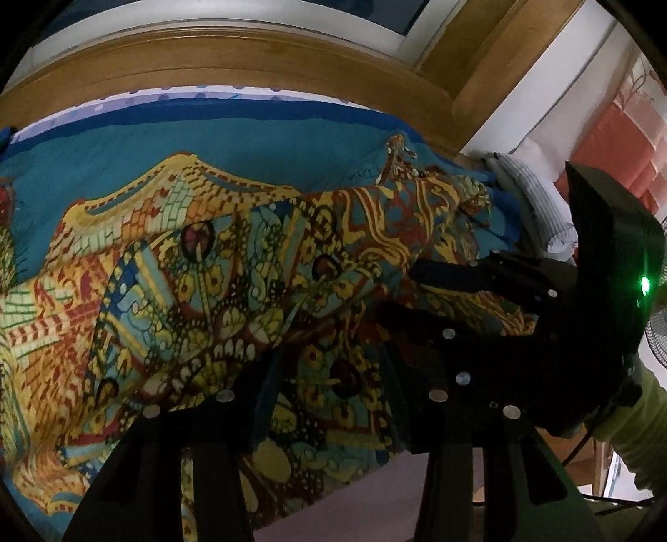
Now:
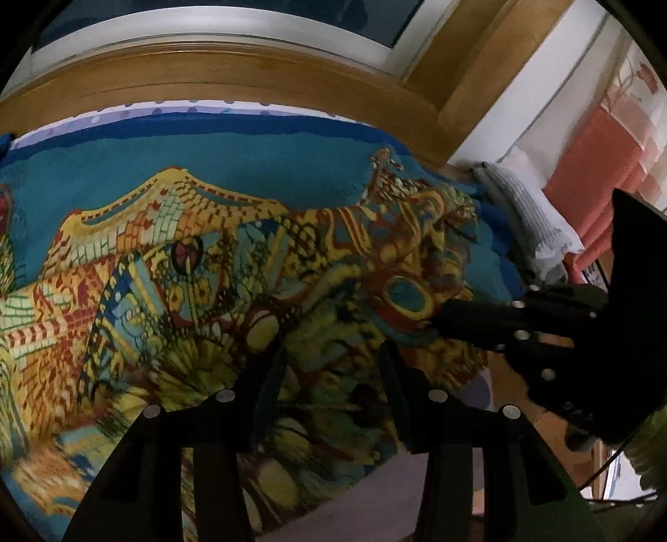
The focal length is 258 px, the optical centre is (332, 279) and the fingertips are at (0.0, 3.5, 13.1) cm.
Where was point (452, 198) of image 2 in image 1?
[468, 188]
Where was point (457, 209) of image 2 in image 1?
[472, 198]
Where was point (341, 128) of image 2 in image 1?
[354, 114]
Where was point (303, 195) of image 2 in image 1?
[316, 181]
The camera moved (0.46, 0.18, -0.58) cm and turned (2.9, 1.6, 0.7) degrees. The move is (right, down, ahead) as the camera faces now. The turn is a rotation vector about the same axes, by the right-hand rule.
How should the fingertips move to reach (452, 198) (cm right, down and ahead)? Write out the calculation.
Same point in image 1: (468, 188)
Lens distortion: too large to triangulate
Depth ≈ 26.2 cm
Right of the camera ≈ 13.8 cm
Down from the camera ≈ -9.3 cm
From the fingertips = (right, down, depth) − fingertips = (13.8, -9.3, 26.2) − (0.0, 3.5, 13.1) = (13.8, -12.8, 13.1) cm
If I closed now, would that point be between the fingertips? no
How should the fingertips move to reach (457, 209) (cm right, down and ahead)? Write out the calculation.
Same point in image 1: (472, 198)
Lens distortion: too large to triangulate
Depth ≈ 26.9 cm
Right of the camera ≈ 14.6 cm
Down from the camera ≈ -8.2 cm
From the fingertips = (right, down, depth) − fingertips = (14.6, -8.2, 26.9) − (0.0, 3.5, 13.1) = (14.6, -11.7, 13.8) cm
If I closed now, would that point be between the fingertips? no
